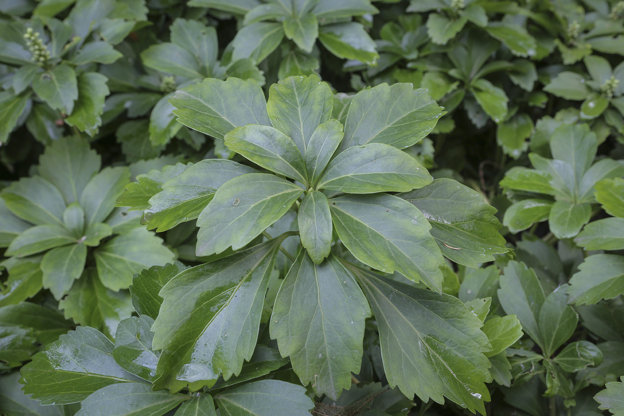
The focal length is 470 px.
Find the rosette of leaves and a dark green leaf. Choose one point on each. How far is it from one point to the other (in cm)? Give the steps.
Rosette of leaves: pixel (324, 213), depth ≈ 17.4 cm
Dark green leaf: pixel (211, 318), depth ≈ 17.6 cm
Difference across the image ≈ 5.8 cm
Depth difference = 17.6 − 17.4 = 0.2 cm
Total distance = √(difference across the image² + depth difference²) = √(5.8² + 0.2²) = 5.8 cm
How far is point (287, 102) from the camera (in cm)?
19.6
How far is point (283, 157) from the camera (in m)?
0.185
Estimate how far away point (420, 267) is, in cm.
16.2
